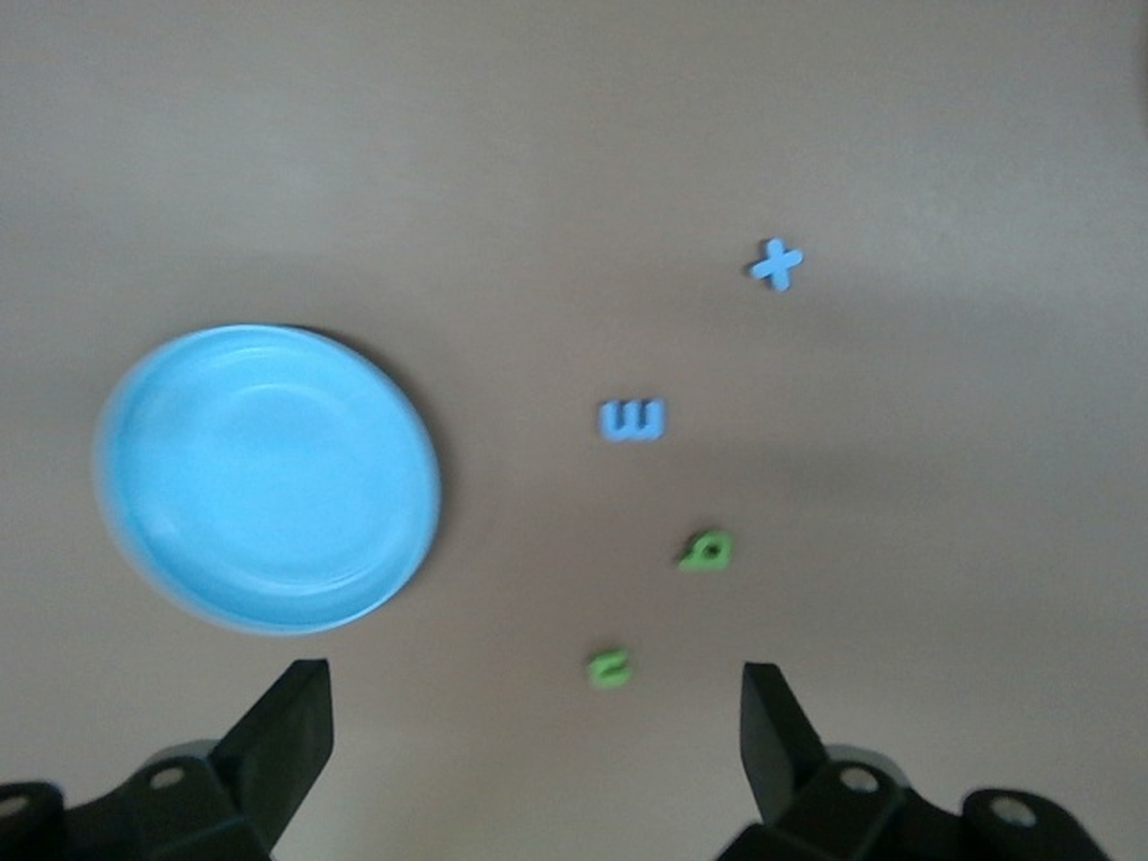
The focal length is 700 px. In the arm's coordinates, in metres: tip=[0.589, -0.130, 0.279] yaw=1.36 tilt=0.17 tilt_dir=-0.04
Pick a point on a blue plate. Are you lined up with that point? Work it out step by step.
Blue plate: at (269, 470)
Going straight down, the gripper lands at: (549, 423)
Gap right in the picture ~ -0.178 m
Gap up in the picture ~ -0.025 m
Picture right, in the arm's axes = (cos(yaw), sin(yaw)) = (cos(1.36), sin(1.36)) = (0.209, 0.978)
Picture up, in the arm's axes = (-sin(yaw), cos(yaw)) = (-0.978, 0.209)
Move = gap right * picture right + gap up * picture up = -0.178 * (0.209, 0.978) + (-0.025) * (-0.978, 0.209) = (-0.013, -0.179) m
Target = tip + move = (0.589, -0.130) + (-0.013, -0.179) = (0.576, -0.309) m
Distance to move = sqrt((-0.013)**2 + (-0.179)**2) = 0.179 m
Lined up (within 0.02 m)? 0.179 >= 0.02, so no
